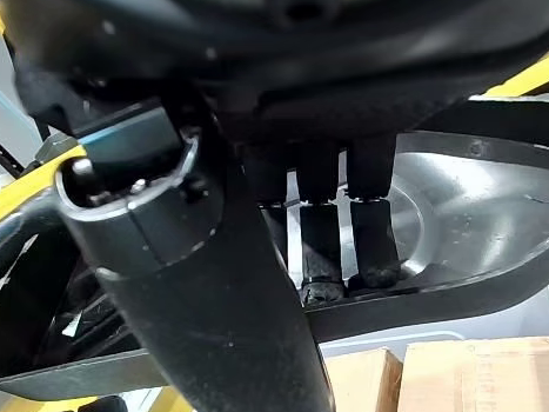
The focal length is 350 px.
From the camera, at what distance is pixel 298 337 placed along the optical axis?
0.079 m

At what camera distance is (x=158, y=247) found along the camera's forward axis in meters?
0.060

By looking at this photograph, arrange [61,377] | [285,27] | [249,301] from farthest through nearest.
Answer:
[61,377]
[249,301]
[285,27]

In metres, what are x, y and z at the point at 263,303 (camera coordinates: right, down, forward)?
(-0.002, 0.020, 0.072)

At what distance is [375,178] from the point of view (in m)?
0.117

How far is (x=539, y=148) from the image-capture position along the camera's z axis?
0.167 metres

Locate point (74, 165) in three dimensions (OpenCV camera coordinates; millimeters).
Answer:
(-36, -7, 64)

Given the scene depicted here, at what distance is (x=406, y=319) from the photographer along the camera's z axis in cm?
10.8

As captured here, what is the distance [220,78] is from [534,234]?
0.435 ft

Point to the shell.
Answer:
(486, 187)

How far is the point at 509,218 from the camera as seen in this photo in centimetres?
14.5

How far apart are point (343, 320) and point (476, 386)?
0.460m

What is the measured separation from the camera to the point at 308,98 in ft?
0.205

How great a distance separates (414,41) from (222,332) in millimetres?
59

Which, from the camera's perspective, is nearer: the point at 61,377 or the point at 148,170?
the point at 148,170

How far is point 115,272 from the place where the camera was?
63mm

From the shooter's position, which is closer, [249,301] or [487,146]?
[249,301]

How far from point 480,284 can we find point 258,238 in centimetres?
6.8
